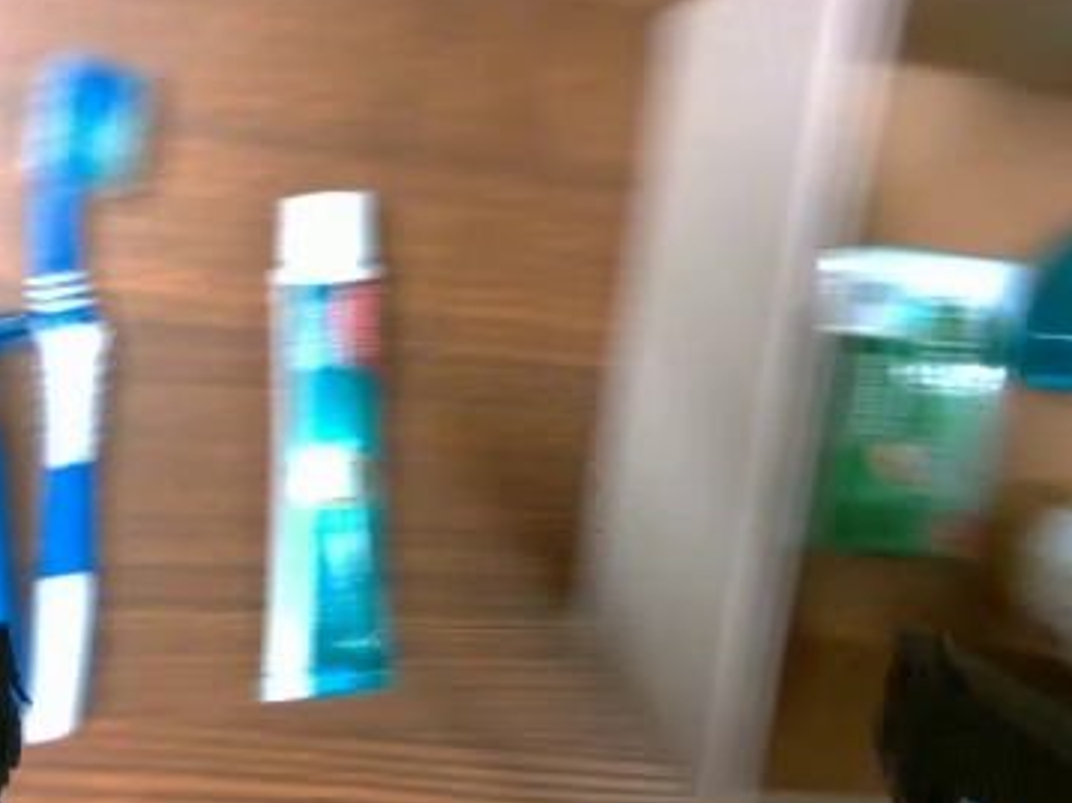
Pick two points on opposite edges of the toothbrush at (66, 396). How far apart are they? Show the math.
True size ~ 18.9 cm
Opposite edges: (44, 742), (89, 57)
Size in the image = sqrt((89 - 44)**2 + (742 - 57)**2) = 686 px
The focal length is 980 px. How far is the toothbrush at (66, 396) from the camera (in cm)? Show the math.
Distance from the camera = focal length * true size / size in the image = 980 * 18.9 / 686 = 27.0 cm
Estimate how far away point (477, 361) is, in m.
0.28
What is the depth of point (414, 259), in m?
0.28
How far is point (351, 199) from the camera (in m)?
0.26
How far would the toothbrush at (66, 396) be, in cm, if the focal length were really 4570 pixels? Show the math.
Distance from the camera = focal length * true size / size in the image = 4570 * 18.9 / 686 = 125.9 cm
